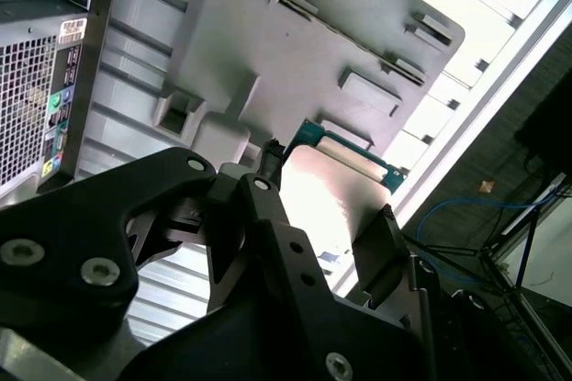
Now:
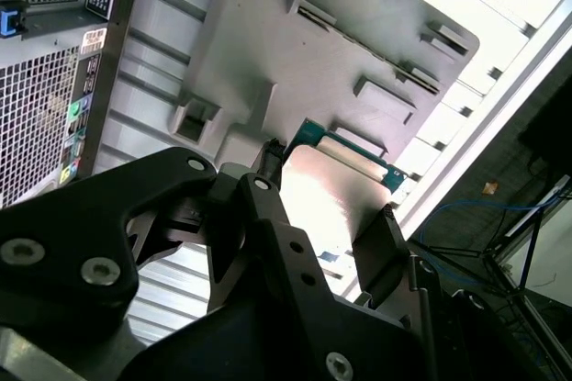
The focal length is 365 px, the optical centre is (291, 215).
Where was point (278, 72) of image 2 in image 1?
[262, 63]
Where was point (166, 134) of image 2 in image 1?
[150, 127]
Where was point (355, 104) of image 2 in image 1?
[340, 96]
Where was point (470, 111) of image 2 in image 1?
[457, 104]
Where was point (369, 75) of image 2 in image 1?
[354, 67]
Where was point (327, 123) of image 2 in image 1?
[313, 116]
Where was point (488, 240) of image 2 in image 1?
[485, 239]
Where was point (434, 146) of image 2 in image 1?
[422, 139]
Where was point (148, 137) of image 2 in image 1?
[132, 130]
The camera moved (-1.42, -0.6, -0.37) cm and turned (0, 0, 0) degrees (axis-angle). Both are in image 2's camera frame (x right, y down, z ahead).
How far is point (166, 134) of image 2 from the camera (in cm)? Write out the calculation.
Same point in image 1: (150, 127)
Lens distortion: small
Corrected for the turn = (150, 127) rotated by (0, 0, 0) degrees = (150, 127)
Disparity in x = 150 - 166 = -16 px
Pixels from centre = 150 - 291 = -141 px
Depth = (focal length * move right - pixels from centre * move ahead) / disparity = (365 * (-1.42) - (-141) * (-0.37)) / (-16) = (-518.3 - 52.17) / (-16) = -570.47 / (-16) = 35.7 cm
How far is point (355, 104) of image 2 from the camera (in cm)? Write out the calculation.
Same point in image 1: (340, 96)
Lens distortion: small
Corrected for the turn = (340, 96) rotated by (0, 0, 0) degrees = (340, 96)
Disparity in x = 340 - 355 = -15 px
Pixels from centre = 340 - 291 = 49 px
Depth = (focal length * move right - pixels from centre * move ahead) / disparity = (365 * (-1.42) - 49 * (-0.37)) / (-15) = (-518.3 - (-18.13)) / (-15) = -500.17 / (-15) = 33.3 cm
